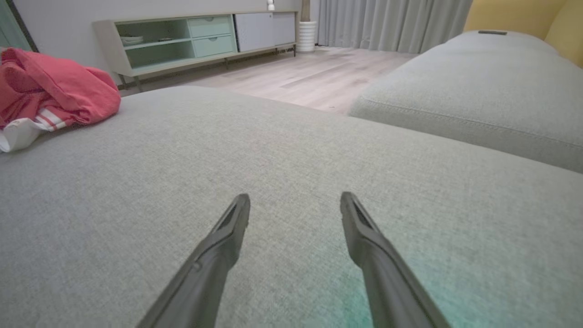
**Question:** Camera distance of the point at (293,188)?
**Answer:** approximately 6.2 in

**Question:** Camera distance of the point at (241,14)?
**Answer:** approximately 82.1 in

**Question:** Camera distance of the point at (104,253)?
**Answer:** approximately 4.9 in

**Question:** Camera distance of the point at (98,304)?
**Answer:** approximately 4.0 in

**Question:** Camera distance of the point at (60,181)?
**Answer:** approximately 7.3 in

